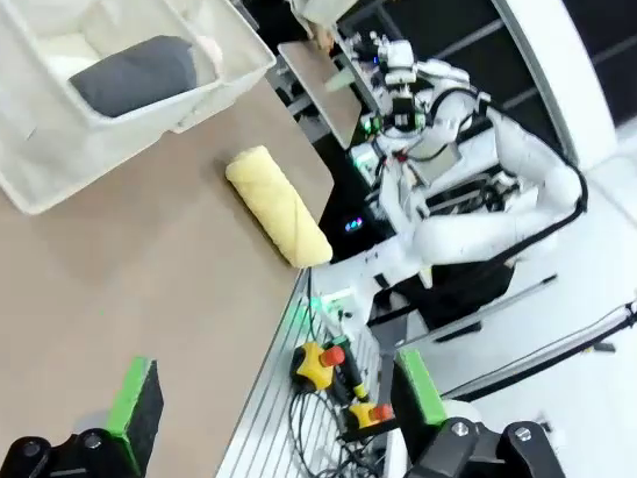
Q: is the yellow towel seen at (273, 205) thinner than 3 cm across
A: no
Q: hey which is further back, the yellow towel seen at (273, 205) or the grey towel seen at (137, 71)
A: the yellow towel
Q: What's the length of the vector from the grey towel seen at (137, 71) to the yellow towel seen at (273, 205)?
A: 35.1 cm
